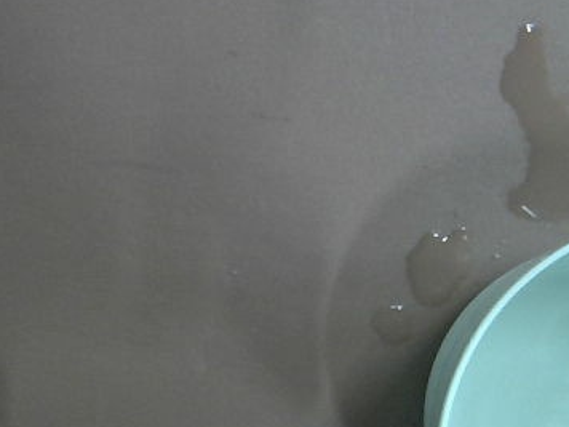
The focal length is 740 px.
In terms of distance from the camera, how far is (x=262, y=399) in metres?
0.22

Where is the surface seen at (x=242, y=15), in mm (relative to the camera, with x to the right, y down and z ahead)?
(-12, -56, 216)

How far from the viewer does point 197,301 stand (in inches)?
8.44

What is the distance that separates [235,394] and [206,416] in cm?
1.1

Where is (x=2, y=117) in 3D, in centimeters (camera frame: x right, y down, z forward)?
(-7.8, -2.6, 20.7)

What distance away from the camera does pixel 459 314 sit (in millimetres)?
224

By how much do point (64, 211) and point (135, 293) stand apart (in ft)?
0.10

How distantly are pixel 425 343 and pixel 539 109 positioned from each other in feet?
0.26

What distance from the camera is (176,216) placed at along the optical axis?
0.21 m

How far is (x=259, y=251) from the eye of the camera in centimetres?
21.6

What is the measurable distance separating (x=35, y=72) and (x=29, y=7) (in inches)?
0.70

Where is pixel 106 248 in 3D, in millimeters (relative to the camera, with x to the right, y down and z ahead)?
(-51, 10, 211)

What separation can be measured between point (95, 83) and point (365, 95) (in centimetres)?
7.7

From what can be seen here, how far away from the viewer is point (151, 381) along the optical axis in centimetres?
21.3

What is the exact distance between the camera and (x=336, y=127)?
219 millimetres

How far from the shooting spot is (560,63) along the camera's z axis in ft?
0.75

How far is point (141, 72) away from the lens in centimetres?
21.2

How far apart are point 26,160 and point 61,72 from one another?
0.086 feet
